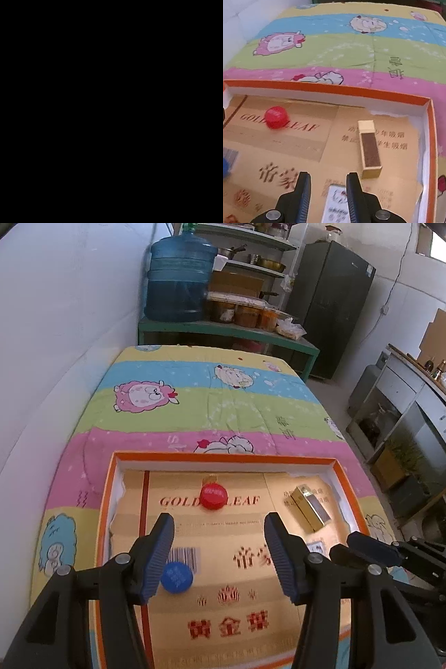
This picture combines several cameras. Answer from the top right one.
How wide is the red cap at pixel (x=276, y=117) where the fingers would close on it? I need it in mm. Somewhere near 32mm.
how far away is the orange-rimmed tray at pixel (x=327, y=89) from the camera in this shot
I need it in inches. It's 9in away.
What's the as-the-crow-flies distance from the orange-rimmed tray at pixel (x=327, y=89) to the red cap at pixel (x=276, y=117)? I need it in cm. It's about 7cm.
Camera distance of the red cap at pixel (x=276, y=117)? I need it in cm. I'd say 23cm.
